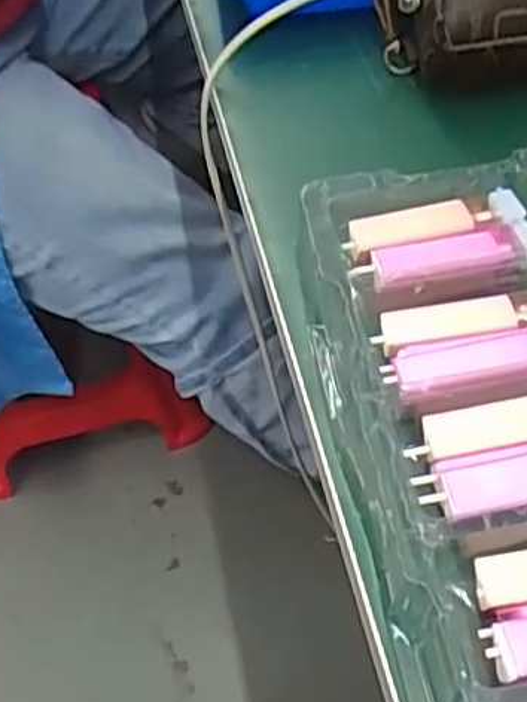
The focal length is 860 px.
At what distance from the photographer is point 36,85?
0.922 meters

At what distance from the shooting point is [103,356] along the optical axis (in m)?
1.087

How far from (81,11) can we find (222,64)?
1.855 feet

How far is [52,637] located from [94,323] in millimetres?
552

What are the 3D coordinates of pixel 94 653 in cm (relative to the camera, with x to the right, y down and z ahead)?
(-23.8, 42.9, 119.3)

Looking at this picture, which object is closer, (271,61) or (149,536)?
(271,61)

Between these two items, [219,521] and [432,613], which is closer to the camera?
[432,613]

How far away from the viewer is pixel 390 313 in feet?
1.037

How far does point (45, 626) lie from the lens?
1216mm

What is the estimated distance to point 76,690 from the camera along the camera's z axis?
3.913ft

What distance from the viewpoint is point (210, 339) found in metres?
0.876

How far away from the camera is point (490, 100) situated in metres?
0.437

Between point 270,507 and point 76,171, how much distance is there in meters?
0.527

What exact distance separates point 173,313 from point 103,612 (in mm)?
531

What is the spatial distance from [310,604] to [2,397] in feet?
1.584

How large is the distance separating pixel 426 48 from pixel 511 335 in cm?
17.4

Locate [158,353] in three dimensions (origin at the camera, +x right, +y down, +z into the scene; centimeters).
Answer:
(-11.1, 0.4, 92.4)

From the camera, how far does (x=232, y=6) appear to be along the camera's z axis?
1.613ft

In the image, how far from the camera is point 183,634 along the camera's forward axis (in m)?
1.165

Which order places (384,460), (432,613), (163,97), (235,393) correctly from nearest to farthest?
(432,613) < (384,460) < (235,393) < (163,97)

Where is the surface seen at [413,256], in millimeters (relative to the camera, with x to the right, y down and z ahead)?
(57, -35, 326)

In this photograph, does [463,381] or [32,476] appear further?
[32,476]

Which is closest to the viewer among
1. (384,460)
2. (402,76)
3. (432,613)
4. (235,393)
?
(432,613)
